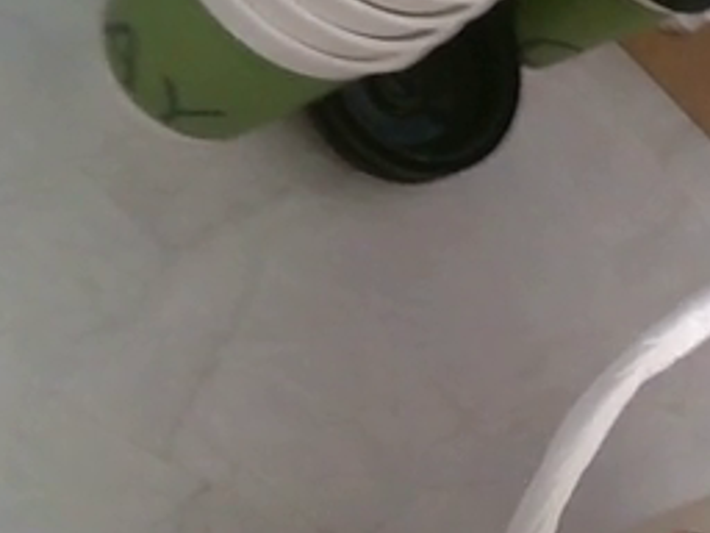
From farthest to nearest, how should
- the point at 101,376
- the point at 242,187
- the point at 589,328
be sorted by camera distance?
the point at 589,328
the point at 242,187
the point at 101,376

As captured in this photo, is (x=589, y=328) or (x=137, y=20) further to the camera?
(x=589, y=328)

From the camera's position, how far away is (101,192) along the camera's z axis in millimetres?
372

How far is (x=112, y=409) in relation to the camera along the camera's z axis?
359 millimetres

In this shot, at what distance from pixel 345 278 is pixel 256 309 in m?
0.04

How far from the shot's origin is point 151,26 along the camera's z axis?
12.91 inches

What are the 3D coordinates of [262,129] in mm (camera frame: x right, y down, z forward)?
(-33, -50, 408)

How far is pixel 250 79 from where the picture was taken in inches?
12.71

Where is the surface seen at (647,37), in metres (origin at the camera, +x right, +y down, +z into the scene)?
(0.138, -0.108, 0.500)

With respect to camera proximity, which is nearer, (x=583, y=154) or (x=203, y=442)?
(x=203, y=442)

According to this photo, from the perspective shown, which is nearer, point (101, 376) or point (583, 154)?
point (101, 376)

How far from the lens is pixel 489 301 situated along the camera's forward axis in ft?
1.45

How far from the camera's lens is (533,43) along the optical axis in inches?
17.18

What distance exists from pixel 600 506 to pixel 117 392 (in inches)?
8.09

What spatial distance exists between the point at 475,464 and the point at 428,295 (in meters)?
0.07

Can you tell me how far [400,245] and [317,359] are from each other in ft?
0.19

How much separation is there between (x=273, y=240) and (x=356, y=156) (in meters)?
0.04

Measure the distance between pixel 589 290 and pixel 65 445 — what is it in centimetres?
23.0

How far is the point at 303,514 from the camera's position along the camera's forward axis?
1.252 ft

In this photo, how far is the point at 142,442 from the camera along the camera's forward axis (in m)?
0.36

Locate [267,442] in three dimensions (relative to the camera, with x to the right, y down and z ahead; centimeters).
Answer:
(-2.9, 6.1, 38.1)

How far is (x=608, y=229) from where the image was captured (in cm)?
48.3

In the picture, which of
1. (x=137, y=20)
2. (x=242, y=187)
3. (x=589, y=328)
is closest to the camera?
(x=137, y=20)
